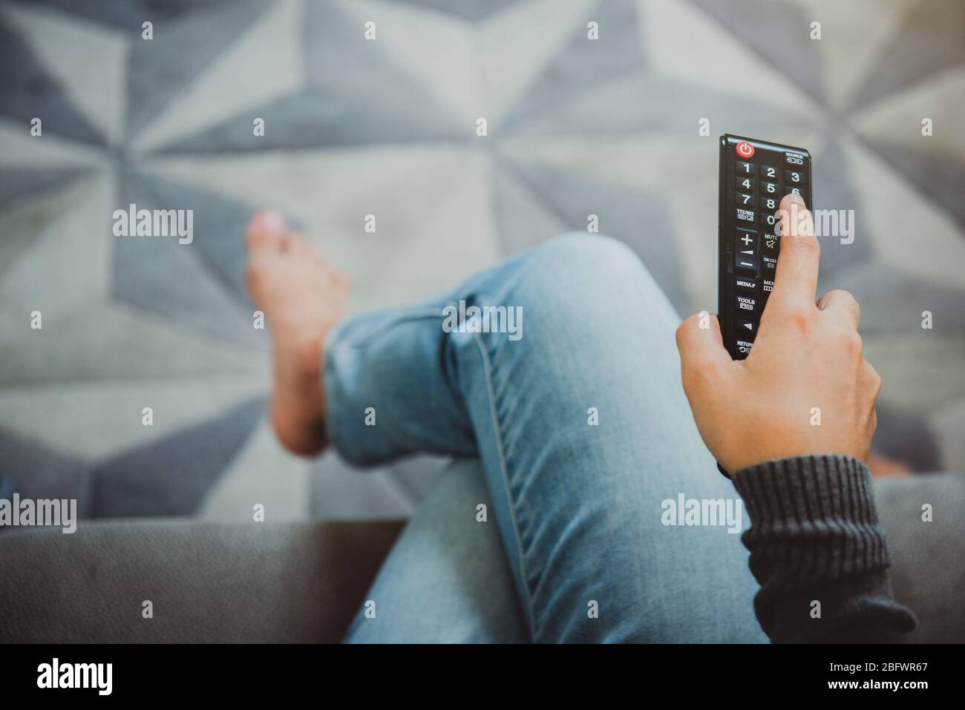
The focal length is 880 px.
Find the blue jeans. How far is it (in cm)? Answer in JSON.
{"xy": [541, 461], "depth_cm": 59.4}
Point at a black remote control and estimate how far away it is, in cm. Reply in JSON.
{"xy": [752, 228], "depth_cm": 52.0}
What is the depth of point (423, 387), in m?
0.686
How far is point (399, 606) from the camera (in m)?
0.592
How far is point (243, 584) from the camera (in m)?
0.611
